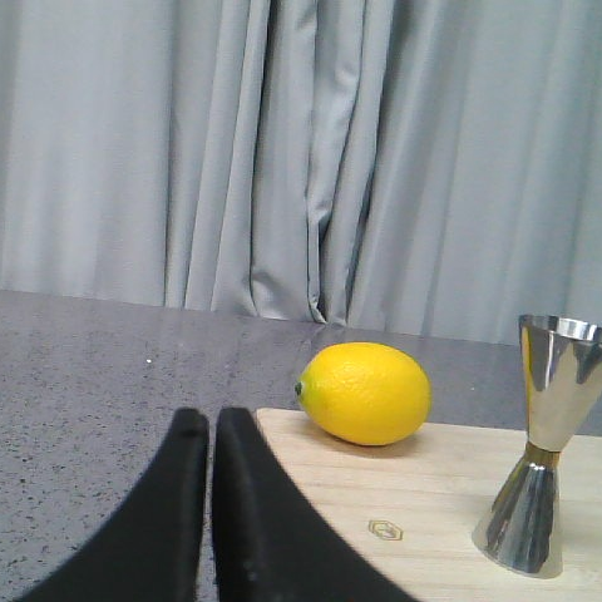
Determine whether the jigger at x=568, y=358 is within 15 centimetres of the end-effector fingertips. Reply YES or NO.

NO

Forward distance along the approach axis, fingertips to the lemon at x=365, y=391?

22.8 centimetres

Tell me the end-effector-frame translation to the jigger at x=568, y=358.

right: 15.9 centimetres / down: 5.9 centimetres / forward: 14.6 centimetres

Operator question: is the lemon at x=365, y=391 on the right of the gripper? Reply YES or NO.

YES

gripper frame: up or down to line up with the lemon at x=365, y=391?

down

